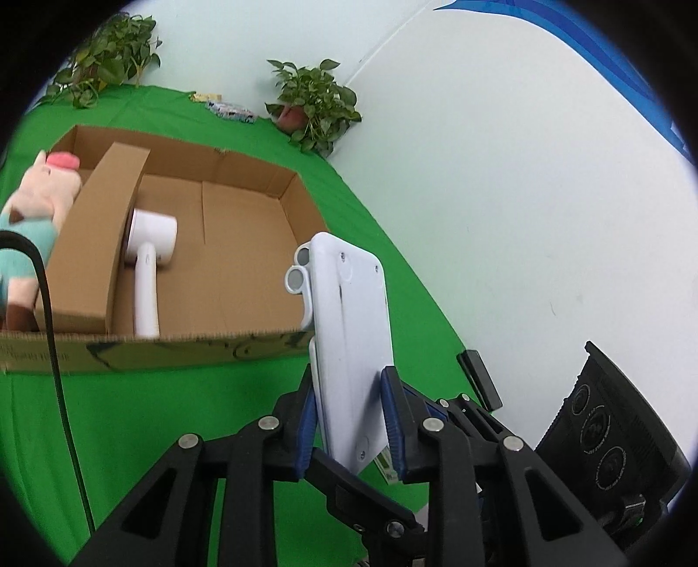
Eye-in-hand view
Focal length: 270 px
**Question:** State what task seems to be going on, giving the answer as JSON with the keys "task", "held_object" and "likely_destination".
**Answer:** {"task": "moving a held object, possibly to place it in a box", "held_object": "white plastic object", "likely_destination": "open cardboard box"}

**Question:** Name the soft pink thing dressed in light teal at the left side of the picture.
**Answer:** A plush pig toy

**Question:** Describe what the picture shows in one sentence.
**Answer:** A black robotic gripper holds a white plastic object over a green-covered surface, near an open cardboard box with a white hammer-shaped object inside, a plush pig toy and some potted plants.

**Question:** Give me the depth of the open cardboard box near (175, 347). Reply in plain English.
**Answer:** Depth: 17.5 centimetres.

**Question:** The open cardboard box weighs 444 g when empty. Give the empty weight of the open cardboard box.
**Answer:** 444 g

